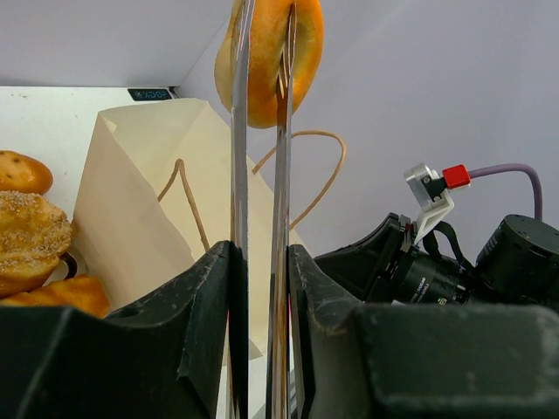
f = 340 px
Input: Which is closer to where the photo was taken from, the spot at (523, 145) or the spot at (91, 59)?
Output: The spot at (523, 145).
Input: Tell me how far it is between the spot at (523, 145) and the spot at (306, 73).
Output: 51.5 cm.
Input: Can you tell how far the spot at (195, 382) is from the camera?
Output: 7.5 cm.
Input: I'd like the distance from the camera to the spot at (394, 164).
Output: 64.5 cm.
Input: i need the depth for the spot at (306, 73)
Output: 17.4 cm.
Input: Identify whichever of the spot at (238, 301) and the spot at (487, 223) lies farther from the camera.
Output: The spot at (487, 223).
